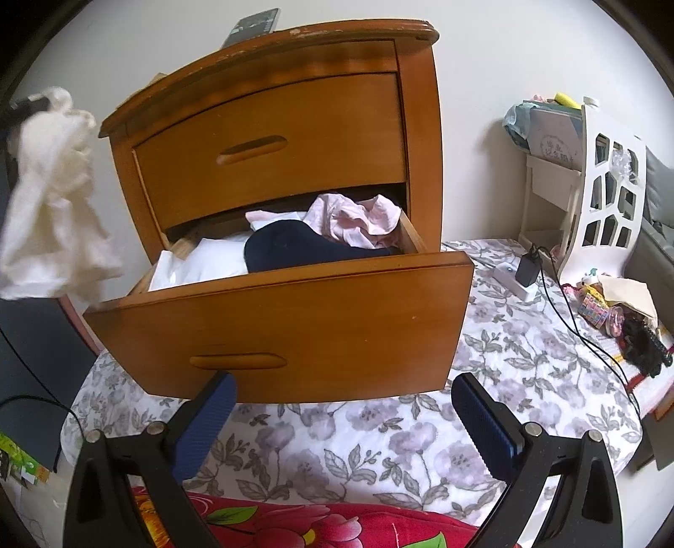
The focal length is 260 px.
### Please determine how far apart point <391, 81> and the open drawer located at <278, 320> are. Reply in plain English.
Just about 29.6 cm.

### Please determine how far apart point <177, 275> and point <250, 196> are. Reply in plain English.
Just about 15.8 cm.

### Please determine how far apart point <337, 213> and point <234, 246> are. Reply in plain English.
Just about 14.5 cm.

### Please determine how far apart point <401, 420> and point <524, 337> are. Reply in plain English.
Just about 29.2 cm.

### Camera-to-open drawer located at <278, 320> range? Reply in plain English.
17.9 cm, roughly.

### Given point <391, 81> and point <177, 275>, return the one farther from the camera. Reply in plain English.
It's point <177, 275>.

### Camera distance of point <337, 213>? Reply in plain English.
The camera is 29.9 cm from point <337, 213>.

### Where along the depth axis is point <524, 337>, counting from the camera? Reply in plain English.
The camera is 40.5 cm from point <524, 337>.

